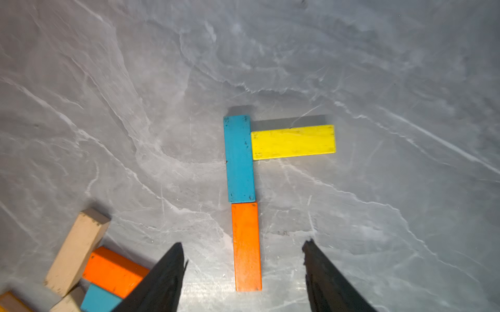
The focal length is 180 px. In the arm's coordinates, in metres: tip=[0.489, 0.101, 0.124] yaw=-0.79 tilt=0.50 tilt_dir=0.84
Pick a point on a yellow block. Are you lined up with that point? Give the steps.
Yellow block: pixel (302, 141)
Going straight down, the gripper lands at: (248, 204)
Offset right in the picture ≈ 0.059 m
Offset up in the picture ≈ 0.065 m
Picture right, in the arm's axes = (cos(yaw), sin(yaw)) = (cos(-0.79), sin(-0.79)) = (0.704, -0.710)
Picture up, in the arm's axes = (-sin(yaw), cos(yaw)) = (0.710, 0.704)
Move = offset right · picture right + offset up · picture up = 0.059 · (0.704, -0.710) + 0.065 · (0.710, 0.704) = (0.088, 0.004) m
Goal = tip + move = (0.489, 0.101) + (0.088, 0.004) = (0.577, 0.105) m
Length of the move = √(0.088² + 0.004²) = 0.088 m
Lined up (within 0.02 m)? 0.088 ≥ 0.02, so no
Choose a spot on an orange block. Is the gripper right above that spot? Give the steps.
Orange block: pixel (245, 213)
Going straight down, the gripper lands at: (248, 204)
Offset right in the picture ≈ -0.003 m
Offset up in the picture ≈ -0.009 m
Picture right, in the arm's axes = (cos(yaw), sin(yaw)) = (cos(-0.79), sin(-0.79)) = (0.704, -0.710)
Picture up, in the arm's axes = (-sin(yaw), cos(yaw)) = (0.710, 0.704)
Move = offset right · picture right + offset up · picture up = -0.003 · (0.704, -0.710) + (-0.009) · (0.710, 0.704) = (-0.009, -0.004) m
Goal = tip + move = (0.489, 0.101) + (-0.009, -0.004) = (0.480, 0.097) m
Length of the move = √((-0.009)² + (-0.004)²) = 0.010 m
Lined up (within 0.02 m)? 0.010 < 0.02, so yes
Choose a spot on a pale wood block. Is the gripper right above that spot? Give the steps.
Pale wood block: pixel (91, 224)
Going straight down, the gripper lands at: (248, 204)
Offset right in the picture ≈ -0.179 m
Offset up in the picture ≈ -0.023 m
Picture right, in the arm's axes = (cos(yaw), sin(yaw)) = (cos(-0.79), sin(-0.79)) = (0.704, -0.710)
Picture up, in the arm's axes = (-sin(yaw), cos(yaw)) = (0.710, 0.704)
Move = offset right · picture right + offset up · picture up = -0.179 · (0.704, -0.710) + (-0.023) · (0.710, 0.704) = (-0.142, 0.111) m
Goal = tip + move = (0.489, 0.101) + (-0.142, 0.111) = (0.347, 0.212) m
Length of the move = √((-0.142)² + 0.111²) = 0.180 m
Lined up (within 0.02 m)? 0.180 ≥ 0.02, so no
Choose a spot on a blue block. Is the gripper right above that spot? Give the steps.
Blue block: pixel (238, 159)
Going straight down, the gripper lands at: (248, 204)
Offset right in the picture ≈ -0.012 m
Offset up in the picture ≈ 0.047 m
Picture right, in the arm's axes = (cos(yaw), sin(yaw)) = (cos(-0.79), sin(-0.79)) = (0.704, -0.710)
Picture up, in the arm's axes = (-sin(yaw), cos(yaw)) = (0.710, 0.704)
Move = offset right · picture right + offset up · picture up = -0.012 · (0.704, -0.710) + 0.047 · (0.710, 0.704) = (0.025, 0.042) m
Goal = tip + move = (0.489, 0.101) + (0.025, 0.042) = (0.514, 0.143) m
Length of the move = √(0.025² + 0.042²) = 0.049 m
Lined up (within 0.02 m)? 0.049 ≥ 0.02, so no
